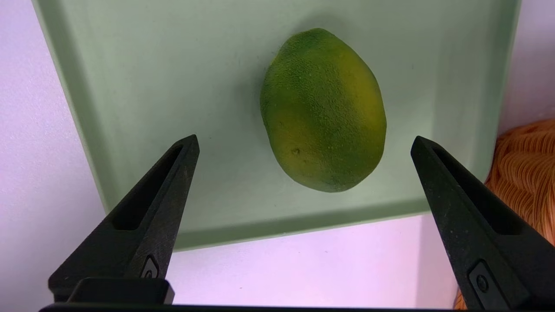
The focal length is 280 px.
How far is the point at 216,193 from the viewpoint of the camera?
198 millimetres

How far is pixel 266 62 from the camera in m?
0.17

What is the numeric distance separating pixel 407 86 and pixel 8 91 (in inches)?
9.64

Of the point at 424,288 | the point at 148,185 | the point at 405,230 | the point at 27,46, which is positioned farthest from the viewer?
the point at 424,288

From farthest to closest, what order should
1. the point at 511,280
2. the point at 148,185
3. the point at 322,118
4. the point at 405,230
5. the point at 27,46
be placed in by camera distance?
the point at 405,230
the point at 27,46
the point at 322,118
the point at 148,185
the point at 511,280

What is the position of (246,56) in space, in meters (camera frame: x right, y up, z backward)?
(-0.020, 0.061, -0.170)

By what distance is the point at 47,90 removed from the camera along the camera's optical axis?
0.16 meters

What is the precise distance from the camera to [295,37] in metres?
0.15

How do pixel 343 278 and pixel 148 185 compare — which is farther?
pixel 343 278

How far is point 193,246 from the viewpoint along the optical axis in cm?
20.4

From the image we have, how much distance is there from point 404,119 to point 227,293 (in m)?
0.19

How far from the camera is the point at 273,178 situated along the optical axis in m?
0.20

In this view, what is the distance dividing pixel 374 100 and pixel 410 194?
0.12 meters

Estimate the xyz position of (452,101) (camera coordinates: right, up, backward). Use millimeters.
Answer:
(123, 40, -199)

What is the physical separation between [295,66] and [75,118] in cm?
13.2

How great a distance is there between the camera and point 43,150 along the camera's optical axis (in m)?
0.17

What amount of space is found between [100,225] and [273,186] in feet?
0.45

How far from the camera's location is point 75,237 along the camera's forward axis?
7.70 inches

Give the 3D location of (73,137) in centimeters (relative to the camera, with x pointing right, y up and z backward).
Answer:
(-12.9, 1.3, -17.3)

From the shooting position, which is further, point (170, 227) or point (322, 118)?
point (322, 118)

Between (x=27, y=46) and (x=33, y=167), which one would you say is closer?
(x=27, y=46)

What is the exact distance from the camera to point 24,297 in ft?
0.67

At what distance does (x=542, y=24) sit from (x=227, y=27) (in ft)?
0.70
